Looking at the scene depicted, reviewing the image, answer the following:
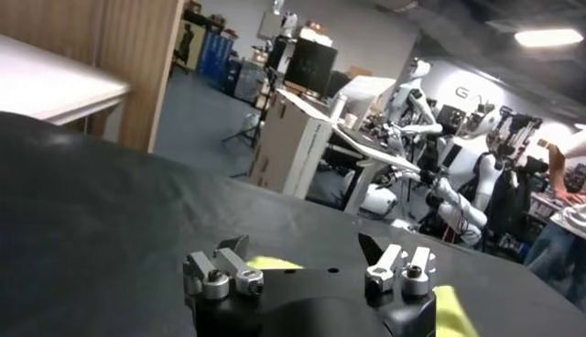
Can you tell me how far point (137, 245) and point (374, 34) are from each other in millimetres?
7631

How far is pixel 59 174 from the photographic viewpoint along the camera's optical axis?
0.401 metres

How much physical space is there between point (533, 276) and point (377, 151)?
890mm

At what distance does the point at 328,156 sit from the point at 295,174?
3.065 meters

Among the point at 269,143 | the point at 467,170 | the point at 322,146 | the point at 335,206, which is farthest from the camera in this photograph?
the point at 335,206

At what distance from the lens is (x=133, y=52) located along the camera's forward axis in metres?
1.038

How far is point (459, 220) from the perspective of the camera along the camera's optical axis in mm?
1966

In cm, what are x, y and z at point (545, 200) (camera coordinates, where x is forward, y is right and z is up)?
(338.2, 286.1, -34.6)

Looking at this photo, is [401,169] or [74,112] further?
[401,169]

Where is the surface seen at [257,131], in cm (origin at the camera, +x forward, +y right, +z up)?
(367.4, -43.7, 46.5)

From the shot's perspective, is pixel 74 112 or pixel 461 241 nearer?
pixel 74 112

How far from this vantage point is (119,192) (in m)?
0.416

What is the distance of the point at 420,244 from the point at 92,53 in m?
1.357

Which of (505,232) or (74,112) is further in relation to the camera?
(505,232)

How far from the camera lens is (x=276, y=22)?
6.633m

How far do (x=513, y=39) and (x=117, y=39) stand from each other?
7863 millimetres

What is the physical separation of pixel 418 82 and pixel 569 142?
4.809 feet

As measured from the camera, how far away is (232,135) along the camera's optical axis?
3.703 metres

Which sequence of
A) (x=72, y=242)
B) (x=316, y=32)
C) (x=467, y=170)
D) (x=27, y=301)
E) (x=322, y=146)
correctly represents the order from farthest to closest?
(x=316, y=32) > (x=467, y=170) > (x=322, y=146) > (x=72, y=242) > (x=27, y=301)

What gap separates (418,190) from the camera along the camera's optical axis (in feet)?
14.569

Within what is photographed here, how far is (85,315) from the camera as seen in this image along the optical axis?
24.5cm

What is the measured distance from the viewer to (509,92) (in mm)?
6873

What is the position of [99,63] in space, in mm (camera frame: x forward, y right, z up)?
(1201, -783, 427)
